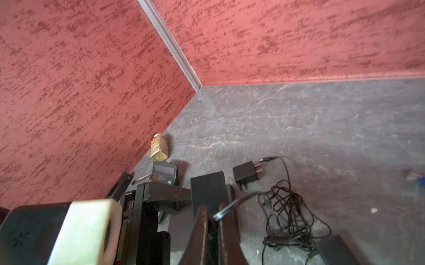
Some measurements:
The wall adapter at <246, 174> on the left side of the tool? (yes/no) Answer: No
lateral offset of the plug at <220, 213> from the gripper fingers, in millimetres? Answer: 7mm right
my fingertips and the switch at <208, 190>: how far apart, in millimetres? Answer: Roughly 22mm
